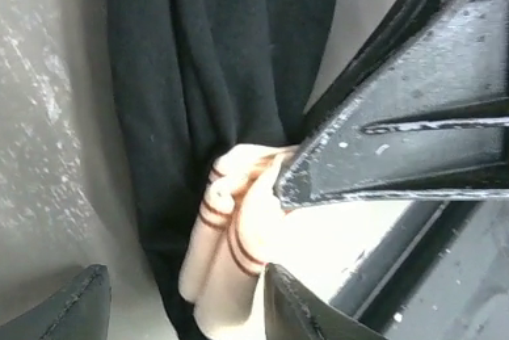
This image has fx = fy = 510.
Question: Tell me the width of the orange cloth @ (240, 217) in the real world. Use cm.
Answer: about 2.2 centimeters

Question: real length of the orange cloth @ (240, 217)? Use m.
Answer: about 0.056 meters

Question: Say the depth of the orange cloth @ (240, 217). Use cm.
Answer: about 13.9 centimeters

